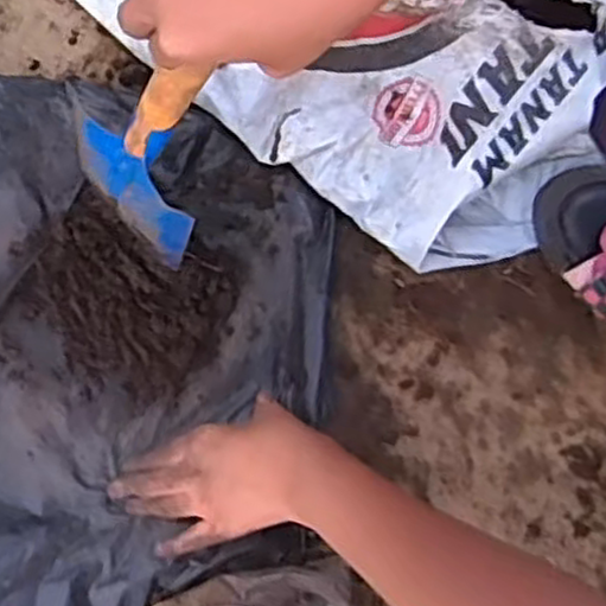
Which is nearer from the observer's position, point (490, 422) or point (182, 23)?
point (182, 23)

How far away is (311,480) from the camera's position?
0.51 meters

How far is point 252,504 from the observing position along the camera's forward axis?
0.55 m

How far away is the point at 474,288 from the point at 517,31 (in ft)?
0.64

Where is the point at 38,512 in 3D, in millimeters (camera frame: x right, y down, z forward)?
(-188, 149, 611)

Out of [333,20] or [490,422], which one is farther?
[490,422]

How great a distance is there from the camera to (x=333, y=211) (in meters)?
0.67

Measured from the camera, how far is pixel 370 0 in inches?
12.92

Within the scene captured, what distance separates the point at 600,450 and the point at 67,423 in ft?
1.27

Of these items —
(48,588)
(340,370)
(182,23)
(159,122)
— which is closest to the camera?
(182,23)

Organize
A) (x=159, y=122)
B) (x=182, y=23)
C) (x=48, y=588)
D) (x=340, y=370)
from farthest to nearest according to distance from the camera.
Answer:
(x=340, y=370) → (x=48, y=588) → (x=159, y=122) → (x=182, y=23)

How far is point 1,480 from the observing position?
0.61 m

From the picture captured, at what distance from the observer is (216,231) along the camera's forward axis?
0.66 m

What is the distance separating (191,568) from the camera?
2.031 feet

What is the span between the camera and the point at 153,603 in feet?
2.00

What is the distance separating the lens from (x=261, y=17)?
32.6cm

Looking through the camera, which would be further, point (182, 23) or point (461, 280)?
point (461, 280)

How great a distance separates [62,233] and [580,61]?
40.5 centimetres

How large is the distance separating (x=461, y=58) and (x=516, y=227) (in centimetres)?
13.6

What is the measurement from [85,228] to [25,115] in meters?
0.10

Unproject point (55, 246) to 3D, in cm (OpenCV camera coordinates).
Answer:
(-19.0, -4.3, 64.1)

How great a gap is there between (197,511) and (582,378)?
308 millimetres

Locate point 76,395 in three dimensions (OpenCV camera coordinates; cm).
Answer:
(-16.9, 6.8, 63.4)
